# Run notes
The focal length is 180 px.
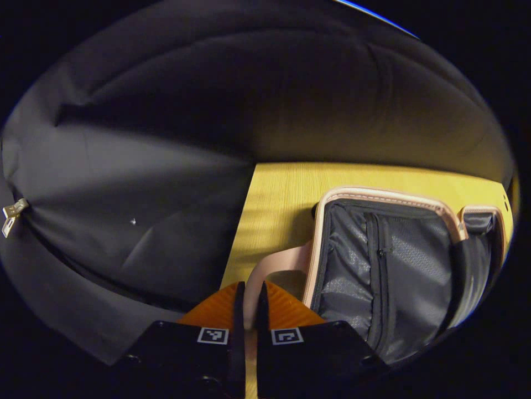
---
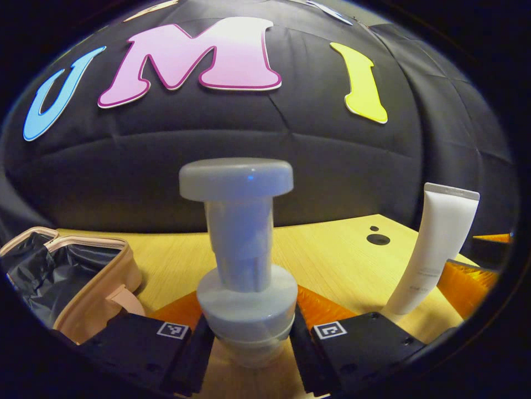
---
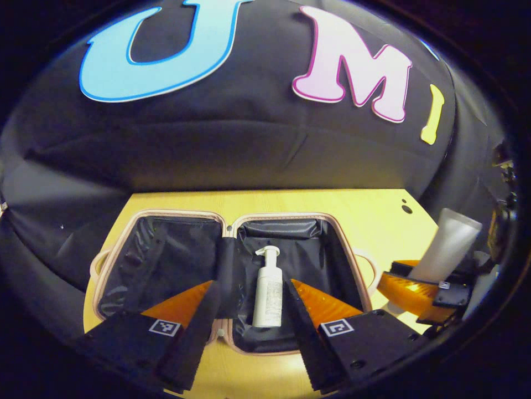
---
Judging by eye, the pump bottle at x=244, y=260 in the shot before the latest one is 0.066 metres from the camera.
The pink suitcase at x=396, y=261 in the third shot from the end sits 0.154 metres from the camera.
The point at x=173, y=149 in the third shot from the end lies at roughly 0.264 metres from the camera.
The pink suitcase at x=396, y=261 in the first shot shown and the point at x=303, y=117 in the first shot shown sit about 0.235 metres from each other.
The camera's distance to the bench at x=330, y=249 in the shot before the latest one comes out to 0.318 metres.
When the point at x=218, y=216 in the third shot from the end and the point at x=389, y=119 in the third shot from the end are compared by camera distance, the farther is the point at x=218, y=216 in the third shot from the end.
